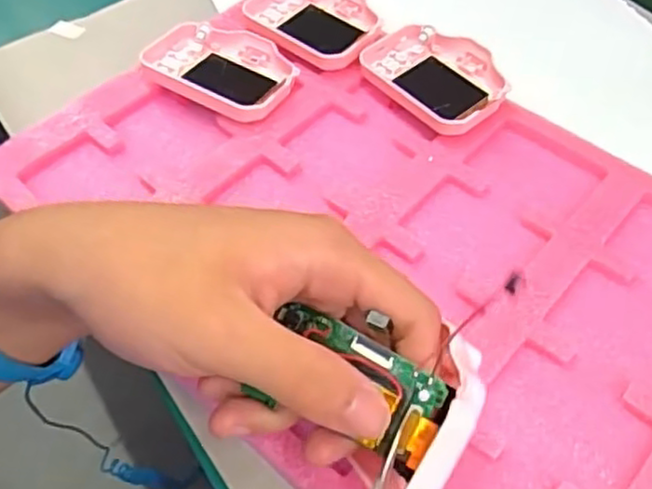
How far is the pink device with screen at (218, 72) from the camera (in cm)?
40.8
